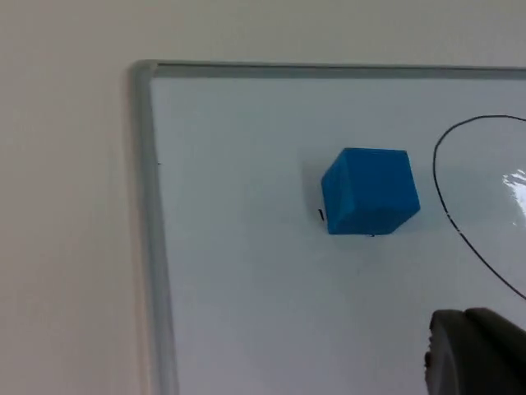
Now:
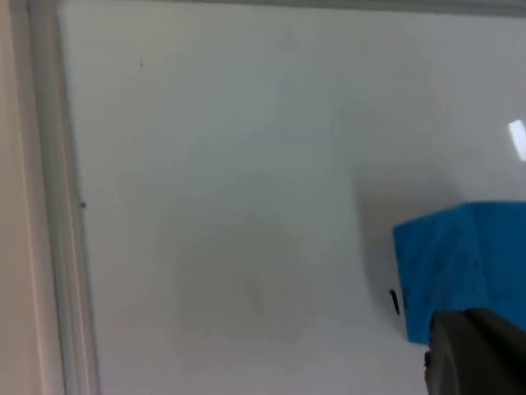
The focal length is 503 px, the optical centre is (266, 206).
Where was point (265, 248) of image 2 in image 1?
[249, 186]
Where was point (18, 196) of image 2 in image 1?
[130, 159]
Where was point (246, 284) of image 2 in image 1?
[239, 202]
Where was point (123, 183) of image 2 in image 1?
[177, 155]
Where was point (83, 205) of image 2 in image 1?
[159, 164]
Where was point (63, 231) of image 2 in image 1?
[150, 174]
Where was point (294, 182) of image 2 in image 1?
[264, 157]
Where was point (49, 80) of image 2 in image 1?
[143, 111]
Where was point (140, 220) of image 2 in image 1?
[186, 171]
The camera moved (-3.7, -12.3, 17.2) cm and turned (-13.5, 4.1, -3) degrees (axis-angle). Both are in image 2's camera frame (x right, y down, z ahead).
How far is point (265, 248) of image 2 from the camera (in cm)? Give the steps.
In image 1: (249, 186)
Lens distortion: small
With the camera's turn undone = (249, 186) rotated by (13.5, -4.1, 3) degrees = (216, 62)
Shift in y = 62 - 248 = -186 px
Pixels from centre = 62 - 206 = -144 px
Depth = (focal length · move down - pixels from centre · move ahead) / shift = (503 · (-12.3) - (-144) · 17.2) / (-186) = (-6186.9 - (-2476.8)) / (-186) = -3710.1 / (-186) = 19.9 cm
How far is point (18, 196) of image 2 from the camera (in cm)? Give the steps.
In image 1: (130, 159)
Lens distortion: small
With the camera's turn undone = (130, 159) rotated by (13.5, -4.1, 3) degrees = (88, 23)
Shift in y = 23 - 196 = -173 px
Pixels from centre = 23 - 206 = -183 px
Depth = (focal length · move down - pixels from centre · move ahead) / shift = (503 · (-12.3) - (-183) · 17.2) / (-173) = (-6186.9 - (-3147.6)) / (-173) = -3039.3 / (-173) = 17.6 cm
